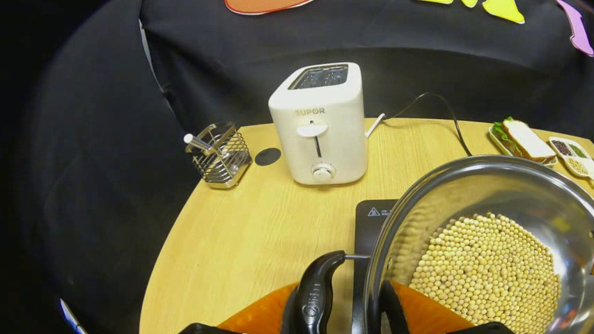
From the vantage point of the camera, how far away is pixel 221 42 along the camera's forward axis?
461mm

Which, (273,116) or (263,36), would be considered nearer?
(273,116)

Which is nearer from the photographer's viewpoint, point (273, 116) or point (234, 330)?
point (234, 330)

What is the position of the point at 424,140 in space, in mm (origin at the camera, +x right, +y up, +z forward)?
(243, 66, 379)

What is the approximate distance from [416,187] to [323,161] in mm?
167

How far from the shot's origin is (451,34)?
1.099 ft

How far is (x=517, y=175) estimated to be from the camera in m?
0.130

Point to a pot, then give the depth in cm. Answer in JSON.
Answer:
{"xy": [507, 213], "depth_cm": 14.6}

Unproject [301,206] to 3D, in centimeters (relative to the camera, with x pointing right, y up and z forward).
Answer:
(0.5, -6.4, 32.0)

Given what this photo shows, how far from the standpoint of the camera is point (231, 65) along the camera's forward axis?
50.2cm

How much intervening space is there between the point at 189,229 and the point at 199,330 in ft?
1.005

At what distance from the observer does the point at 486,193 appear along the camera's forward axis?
0.152 metres

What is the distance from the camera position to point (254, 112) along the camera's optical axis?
587 millimetres

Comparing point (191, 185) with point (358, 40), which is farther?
point (191, 185)

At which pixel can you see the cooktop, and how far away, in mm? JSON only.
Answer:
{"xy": [372, 221], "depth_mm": 218}

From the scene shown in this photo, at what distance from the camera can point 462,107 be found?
44.4 centimetres

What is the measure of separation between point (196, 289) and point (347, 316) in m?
0.207

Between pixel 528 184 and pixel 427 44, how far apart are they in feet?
1.404

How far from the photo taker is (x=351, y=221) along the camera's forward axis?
277 millimetres
